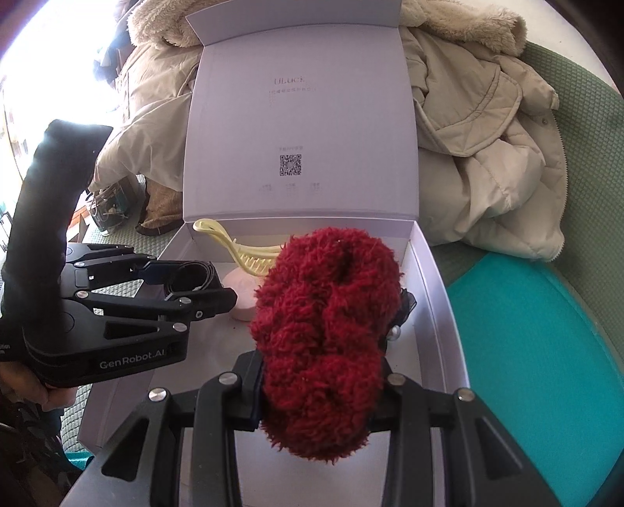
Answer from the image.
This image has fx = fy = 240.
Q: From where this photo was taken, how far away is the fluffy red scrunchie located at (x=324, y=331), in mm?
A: 83 mm.
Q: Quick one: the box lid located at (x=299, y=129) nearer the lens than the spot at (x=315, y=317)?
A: No.
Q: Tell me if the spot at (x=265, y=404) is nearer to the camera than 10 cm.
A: Yes.
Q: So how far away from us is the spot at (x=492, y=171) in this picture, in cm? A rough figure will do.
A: 18 cm.
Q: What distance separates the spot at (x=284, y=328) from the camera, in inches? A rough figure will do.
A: 3 in.
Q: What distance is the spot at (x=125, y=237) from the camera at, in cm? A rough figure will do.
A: 31 cm.
